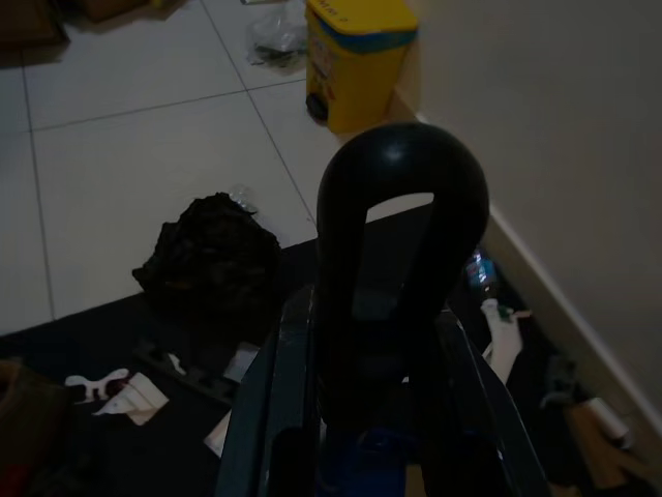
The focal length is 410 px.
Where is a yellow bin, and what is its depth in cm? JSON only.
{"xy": [359, 38], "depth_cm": 81.2}
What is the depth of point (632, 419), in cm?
66.4
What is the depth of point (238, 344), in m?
0.705
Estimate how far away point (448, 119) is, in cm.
88.1
